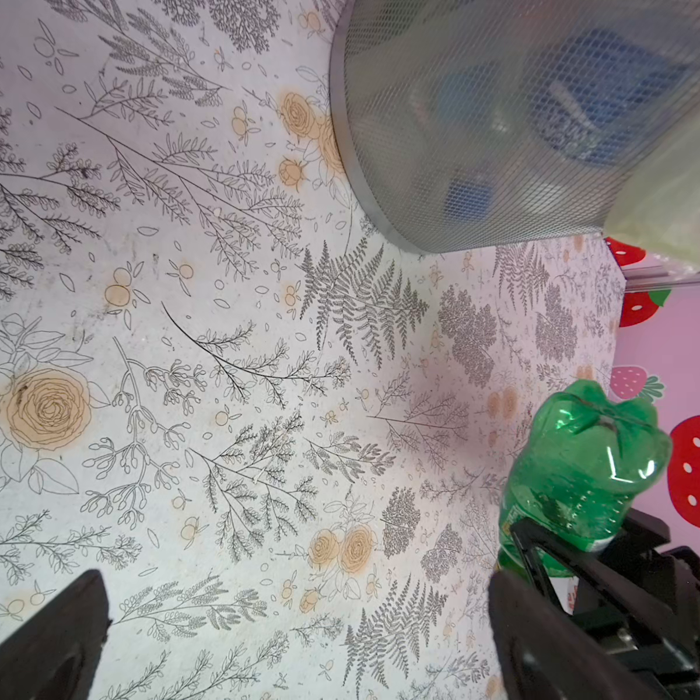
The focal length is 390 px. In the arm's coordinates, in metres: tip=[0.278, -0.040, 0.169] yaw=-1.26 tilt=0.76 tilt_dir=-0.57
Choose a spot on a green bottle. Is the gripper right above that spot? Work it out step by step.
Green bottle: pixel (595, 455)
Where the gripper would land: (126, 460)
Error right in the picture ≈ 0.194 m
Error up in the picture ≈ 0.005 m
Picture right, in the arm's axes = (cos(yaw), sin(yaw)) = (cos(-1.26), sin(-1.26)) = (0.306, -0.952)
Picture up, in the arm's axes = (-sin(yaw), cos(yaw)) = (0.952, 0.306)
Move = error right × picture right + error up × picture up = 0.194 × (0.306, -0.952) + 0.005 × (0.952, 0.306) = (0.064, -0.183) m
Target = tip + move = (0.278, -0.040) + (0.064, -0.183) = (0.342, -0.223) m
Distance to move = √(0.064² + (-0.183)²) = 0.194 m
Lined up (within 0.02 m)? 0.194 ≥ 0.02, so no
